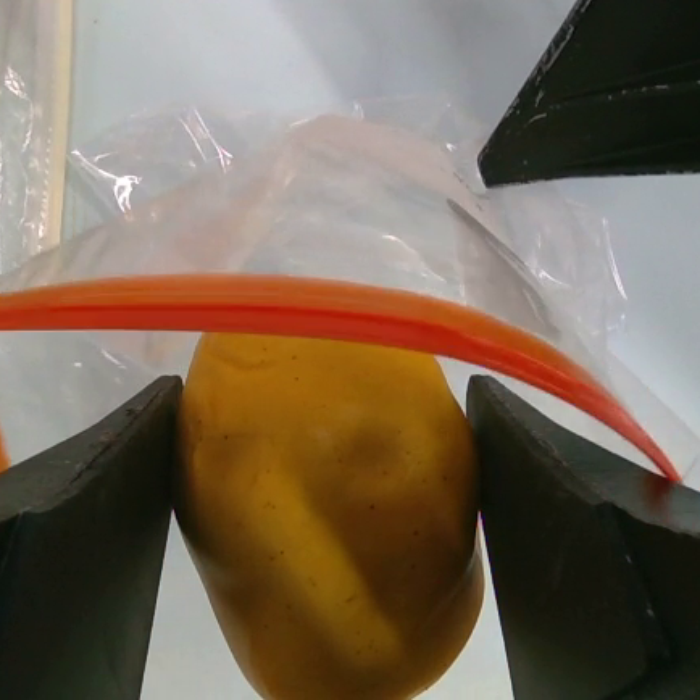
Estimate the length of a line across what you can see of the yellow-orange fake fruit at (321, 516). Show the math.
Real size ≈ 5.6 cm
Opposite edges: (178, 516), (475, 516)
Apparent size = 475 - 178 = 297 px
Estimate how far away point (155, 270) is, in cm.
24.7
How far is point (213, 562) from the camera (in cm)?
11.1
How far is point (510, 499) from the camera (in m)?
0.111
